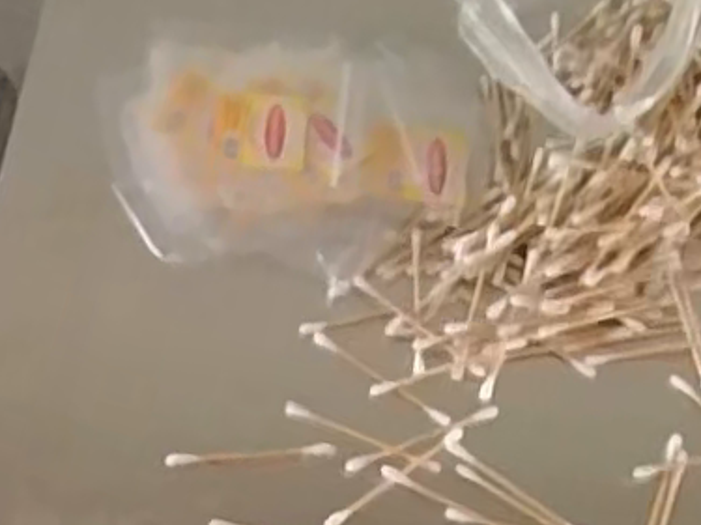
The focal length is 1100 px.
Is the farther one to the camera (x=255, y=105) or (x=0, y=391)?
(x=255, y=105)

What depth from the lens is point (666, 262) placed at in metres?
0.512

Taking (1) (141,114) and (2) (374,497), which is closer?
(2) (374,497)

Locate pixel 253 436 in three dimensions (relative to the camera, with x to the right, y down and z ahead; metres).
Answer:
(-0.042, 0.075, 0.477)

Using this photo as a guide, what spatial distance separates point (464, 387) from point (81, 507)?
0.567ft

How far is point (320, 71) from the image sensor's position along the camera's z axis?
1.746 feet

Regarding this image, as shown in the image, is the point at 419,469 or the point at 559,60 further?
the point at 559,60

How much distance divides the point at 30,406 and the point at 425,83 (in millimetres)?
236

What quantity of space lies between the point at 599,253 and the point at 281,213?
146 millimetres

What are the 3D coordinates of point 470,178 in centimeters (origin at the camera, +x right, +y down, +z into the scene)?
(5.6, -3.9, 52.1)

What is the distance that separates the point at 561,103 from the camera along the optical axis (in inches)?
19.58

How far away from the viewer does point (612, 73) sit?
54.7 centimetres

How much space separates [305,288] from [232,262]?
35 millimetres

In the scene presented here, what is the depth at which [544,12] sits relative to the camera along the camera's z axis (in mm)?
563

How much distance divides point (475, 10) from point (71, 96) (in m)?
0.196

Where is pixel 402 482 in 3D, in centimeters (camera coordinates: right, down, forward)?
(2.2, 9.3, 46.8)

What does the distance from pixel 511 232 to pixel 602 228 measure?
43 millimetres

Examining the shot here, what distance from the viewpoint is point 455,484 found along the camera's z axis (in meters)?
0.473

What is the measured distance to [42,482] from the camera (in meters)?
0.454

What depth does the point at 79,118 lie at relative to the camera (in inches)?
20.62

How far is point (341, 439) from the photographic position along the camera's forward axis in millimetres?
478
